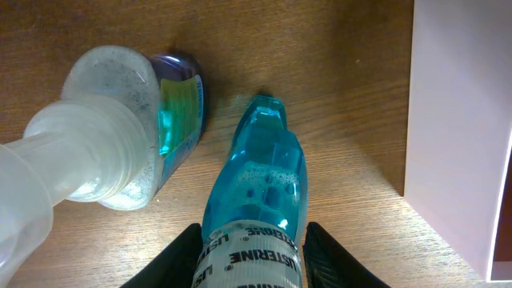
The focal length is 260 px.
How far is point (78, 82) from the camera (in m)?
0.112
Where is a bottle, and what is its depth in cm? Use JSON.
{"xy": [110, 138], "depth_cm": 9.7}
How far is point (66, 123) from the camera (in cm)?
9.0
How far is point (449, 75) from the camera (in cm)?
15.7
